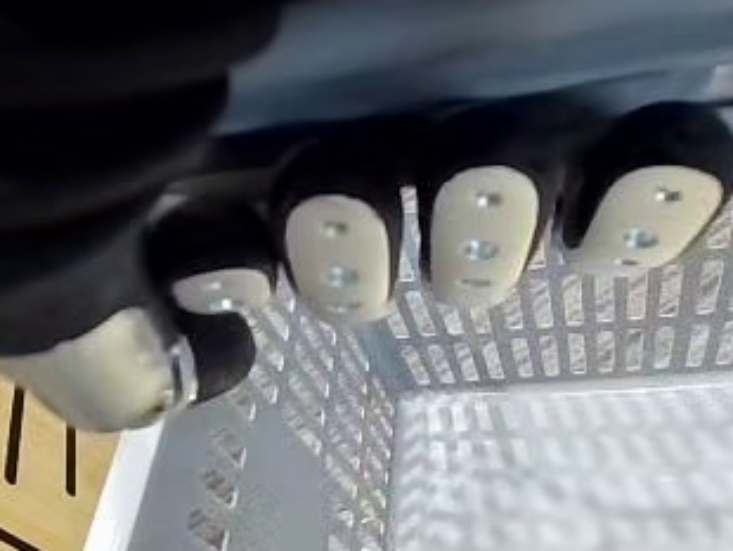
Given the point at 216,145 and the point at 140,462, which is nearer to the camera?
the point at 216,145

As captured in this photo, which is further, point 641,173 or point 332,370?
point 332,370

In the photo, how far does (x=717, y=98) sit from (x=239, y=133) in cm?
5.6

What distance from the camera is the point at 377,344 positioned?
345 millimetres

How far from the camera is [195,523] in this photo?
0.199m

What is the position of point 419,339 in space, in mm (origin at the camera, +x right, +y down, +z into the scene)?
(26, 31, 346)

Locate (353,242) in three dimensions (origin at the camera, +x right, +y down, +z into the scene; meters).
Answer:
(-0.001, -0.004, 0.082)

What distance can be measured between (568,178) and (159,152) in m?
0.047

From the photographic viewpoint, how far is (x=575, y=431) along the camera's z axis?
345 millimetres

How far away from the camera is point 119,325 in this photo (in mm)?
76

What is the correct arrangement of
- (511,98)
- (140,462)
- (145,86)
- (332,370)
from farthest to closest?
(332,370), (140,462), (511,98), (145,86)

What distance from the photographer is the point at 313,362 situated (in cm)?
29.0

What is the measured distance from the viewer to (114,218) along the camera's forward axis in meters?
0.065

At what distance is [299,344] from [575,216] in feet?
0.661

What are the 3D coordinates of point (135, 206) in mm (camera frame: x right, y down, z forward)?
(-22, -6, 67)

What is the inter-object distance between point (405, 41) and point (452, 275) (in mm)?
29

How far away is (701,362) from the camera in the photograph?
1.091ft

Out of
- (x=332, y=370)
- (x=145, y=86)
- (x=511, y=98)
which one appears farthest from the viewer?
(x=332, y=370)

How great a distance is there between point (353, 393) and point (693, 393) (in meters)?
0.160

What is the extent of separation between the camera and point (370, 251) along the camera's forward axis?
0.084m

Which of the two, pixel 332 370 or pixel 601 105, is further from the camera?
pixel 332 370

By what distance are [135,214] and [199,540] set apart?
15.8cm

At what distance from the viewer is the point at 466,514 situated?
1.092ft
